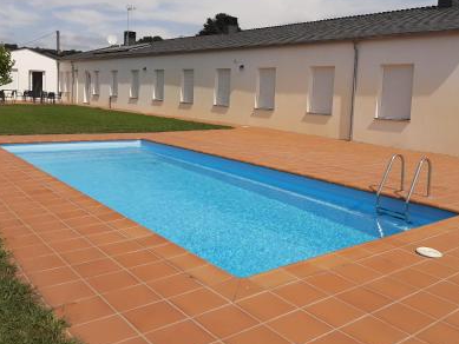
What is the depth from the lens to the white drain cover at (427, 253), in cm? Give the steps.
Opposite edges: (415, 250), (443, 254)
True size parallel to the image plane ≈ 25.9 cm
Size in pixels = √((443 - 415)² + (254 - 250)²) = 28 px
Focal length ≈ 430 px
Distance from the camera = focal length × true size / size in pixels = 430 × 25.9 / 28 = 397.8 cm
